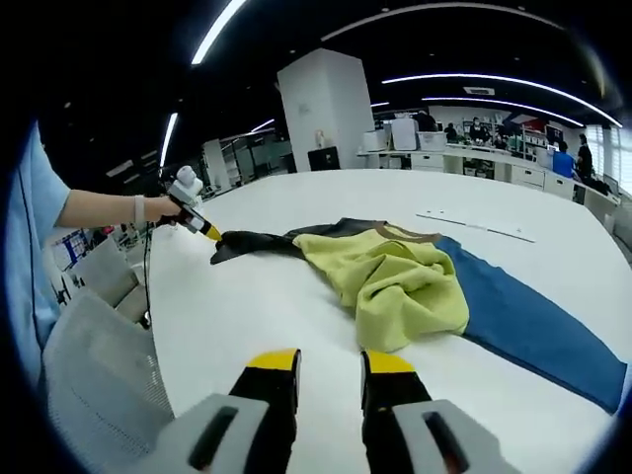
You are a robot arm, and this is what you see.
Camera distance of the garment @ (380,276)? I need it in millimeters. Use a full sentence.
The distance between the lens and the garment @ (380,276) is 211 mm.
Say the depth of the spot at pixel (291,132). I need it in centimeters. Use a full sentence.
From the lens, the spot at pixel (291,132) is about 293.1 cm away.
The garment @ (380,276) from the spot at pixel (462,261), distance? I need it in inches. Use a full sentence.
distance from the garment @ (380,276) to the spot at pixel (462,261) is roughly 6.4 in
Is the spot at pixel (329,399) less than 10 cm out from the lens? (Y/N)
N
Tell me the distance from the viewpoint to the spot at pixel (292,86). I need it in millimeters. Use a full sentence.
The spot at pixel (292,86) sits 2465 mm from the camera.
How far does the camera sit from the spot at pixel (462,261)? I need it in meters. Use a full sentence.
The estimated depth of the spot at pixel (462,261) from the camera is 0.270 m.
